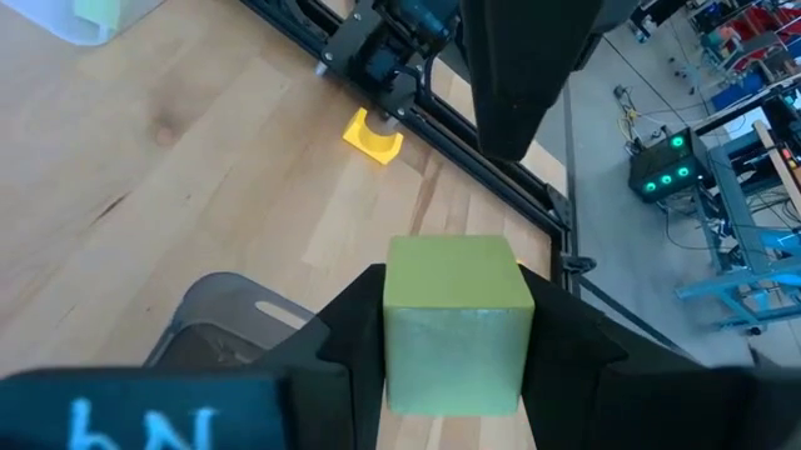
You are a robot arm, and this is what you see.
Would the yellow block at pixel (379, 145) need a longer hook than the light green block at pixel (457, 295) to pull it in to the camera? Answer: yes
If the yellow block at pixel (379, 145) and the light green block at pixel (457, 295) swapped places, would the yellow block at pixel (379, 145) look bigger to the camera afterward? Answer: yes
